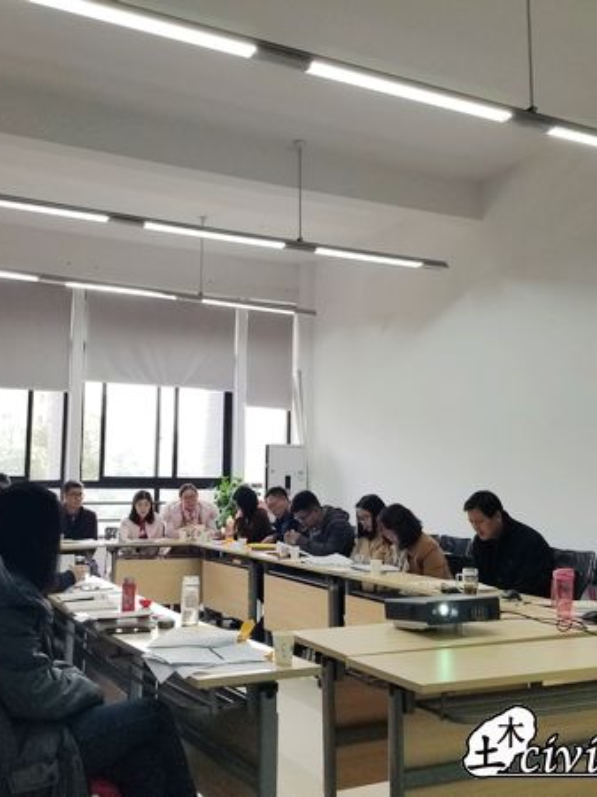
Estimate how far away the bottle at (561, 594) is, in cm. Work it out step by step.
Edge pixels: (563, 567), (561, 621)
True size ~ 21.8 cm
Apparent size = sqrt((563 - 561)**2 + (621 - 567)**2) = 54 px
Focal length ~ 800 px
Depth = focal length * true size / apparent size = 800 * 21.8 / 54 = 323.0 cm
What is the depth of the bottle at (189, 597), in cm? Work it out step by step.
Edge pixels: (190, 575), (190, 626)
True size ~ 21.3 cm
Apparent size = 626 - 575 = 51 px
Depth = focal length * true size / apparent size = 800 * 21.3 / 51 = 334.1 cm
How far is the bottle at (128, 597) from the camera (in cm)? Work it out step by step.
Edge pixels: (128, 578), (128, 612)
True size ~ 15.1 cm
Apparent size = 612 - 578 = 34 px
Depth = focal length * true size / apparent size = 800 * 15.1 / 34 = 355.3 cm
